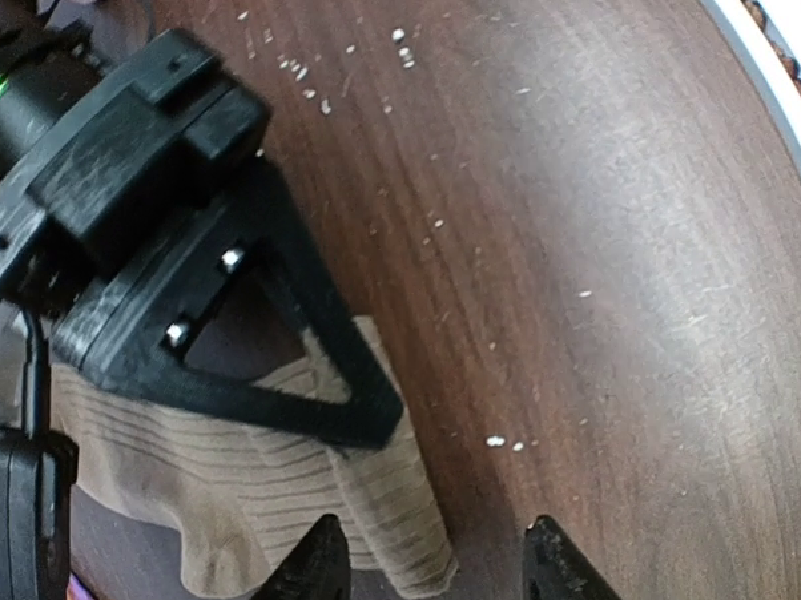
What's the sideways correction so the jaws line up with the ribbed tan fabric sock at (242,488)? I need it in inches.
Should be 2.9 inches left.
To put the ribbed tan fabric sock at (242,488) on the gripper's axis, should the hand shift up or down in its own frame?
It's down.
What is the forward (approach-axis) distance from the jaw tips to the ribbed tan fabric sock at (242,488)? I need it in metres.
About 0.046 metres, forward only.
